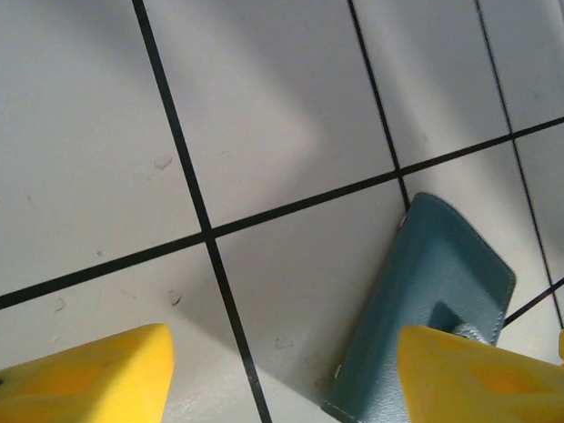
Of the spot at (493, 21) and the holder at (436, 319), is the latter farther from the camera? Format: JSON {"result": false}
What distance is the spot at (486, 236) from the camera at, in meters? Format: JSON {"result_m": 0.203}
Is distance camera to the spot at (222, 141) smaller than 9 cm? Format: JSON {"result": false}
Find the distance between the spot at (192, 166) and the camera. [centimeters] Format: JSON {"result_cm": 13.3}
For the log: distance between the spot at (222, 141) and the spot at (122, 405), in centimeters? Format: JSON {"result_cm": 9.6}
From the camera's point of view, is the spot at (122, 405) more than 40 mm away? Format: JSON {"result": true}
